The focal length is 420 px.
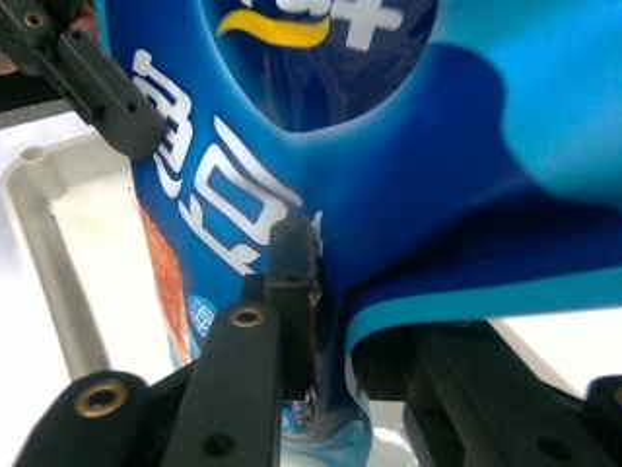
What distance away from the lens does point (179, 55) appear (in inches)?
4.89

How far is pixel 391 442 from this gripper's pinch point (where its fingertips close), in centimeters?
14.5

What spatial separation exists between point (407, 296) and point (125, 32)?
0.391 feet

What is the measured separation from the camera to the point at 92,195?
0.297m

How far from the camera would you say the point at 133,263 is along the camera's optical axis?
26.6 cm

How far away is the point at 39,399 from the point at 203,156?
0.587ft

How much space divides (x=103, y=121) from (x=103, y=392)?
98 millimetres

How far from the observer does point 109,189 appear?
301 millimetres

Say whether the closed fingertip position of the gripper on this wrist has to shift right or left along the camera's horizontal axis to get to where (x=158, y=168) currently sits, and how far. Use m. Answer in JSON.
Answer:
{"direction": "left", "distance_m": 0.056}

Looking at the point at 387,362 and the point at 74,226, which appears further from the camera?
the point at 74,226

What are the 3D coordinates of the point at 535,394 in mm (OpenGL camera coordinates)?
(29, -21, -57)

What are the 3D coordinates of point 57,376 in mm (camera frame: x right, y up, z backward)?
(-137, -77, -219)

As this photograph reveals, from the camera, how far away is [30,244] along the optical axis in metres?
0.239

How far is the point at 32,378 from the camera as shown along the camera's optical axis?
21.7cm

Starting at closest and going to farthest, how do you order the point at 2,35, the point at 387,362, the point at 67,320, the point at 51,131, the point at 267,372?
the point at 267,372 < the point at 387,362 < the point at 2,35 < the point at 67,320 < the point at 51,131

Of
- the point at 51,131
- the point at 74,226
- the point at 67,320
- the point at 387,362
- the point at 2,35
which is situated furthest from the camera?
the point at 51,131

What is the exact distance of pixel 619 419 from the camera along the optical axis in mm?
55

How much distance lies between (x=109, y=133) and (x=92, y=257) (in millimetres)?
164

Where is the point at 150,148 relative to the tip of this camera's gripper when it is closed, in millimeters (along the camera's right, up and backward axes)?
(-53, 34, -20)

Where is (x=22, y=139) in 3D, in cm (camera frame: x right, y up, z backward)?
(-23.5, 7.7, -32.7)

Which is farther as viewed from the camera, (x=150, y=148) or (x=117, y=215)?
(x=117, y=215)

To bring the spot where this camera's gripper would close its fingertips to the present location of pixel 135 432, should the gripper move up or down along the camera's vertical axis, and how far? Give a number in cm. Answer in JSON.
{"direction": "down", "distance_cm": 1.8}

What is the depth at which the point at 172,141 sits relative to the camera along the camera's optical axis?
13.0 cm

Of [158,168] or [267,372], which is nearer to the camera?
[267,372]

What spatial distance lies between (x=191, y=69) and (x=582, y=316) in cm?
27.4

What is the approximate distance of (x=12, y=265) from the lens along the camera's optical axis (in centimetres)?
25.7

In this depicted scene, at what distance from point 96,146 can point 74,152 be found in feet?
0.048
